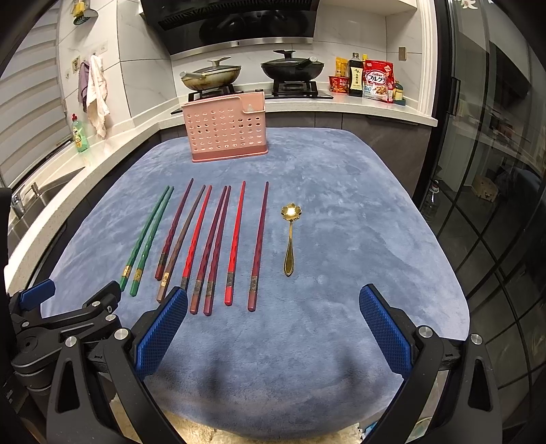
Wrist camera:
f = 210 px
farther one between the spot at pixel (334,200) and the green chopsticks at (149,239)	the spot at pixel (334,200)
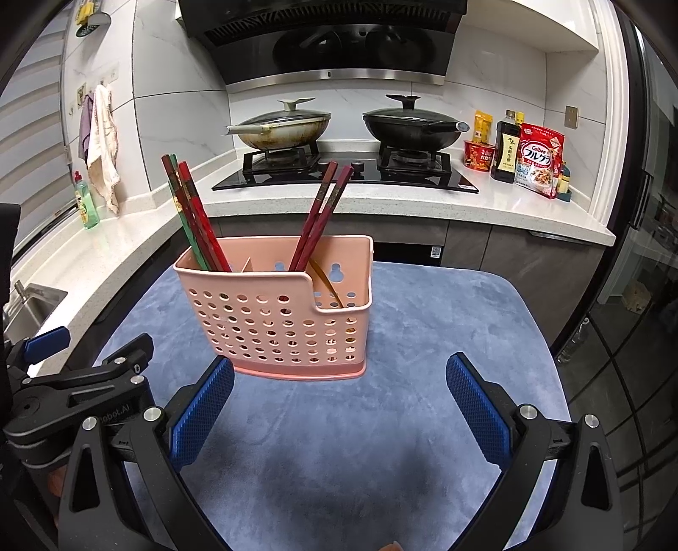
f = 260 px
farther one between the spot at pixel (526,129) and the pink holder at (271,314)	the spot at pixel (526,129)
